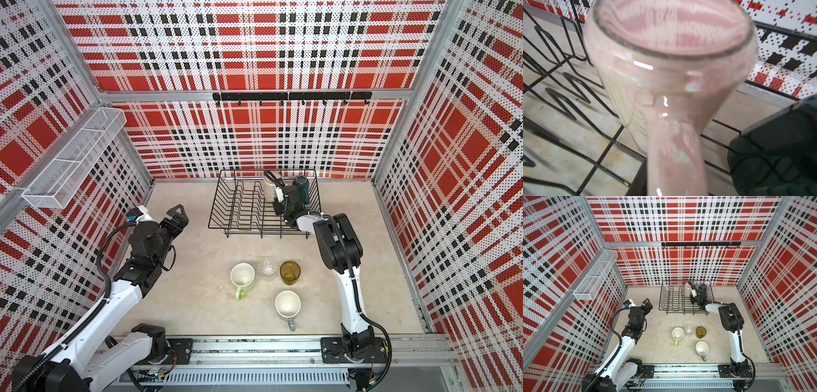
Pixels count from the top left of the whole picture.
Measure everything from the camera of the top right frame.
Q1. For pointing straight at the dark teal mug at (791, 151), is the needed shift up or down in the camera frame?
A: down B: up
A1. B

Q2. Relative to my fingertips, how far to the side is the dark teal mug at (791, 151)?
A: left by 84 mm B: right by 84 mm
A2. B

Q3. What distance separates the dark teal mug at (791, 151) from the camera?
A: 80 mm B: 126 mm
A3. A

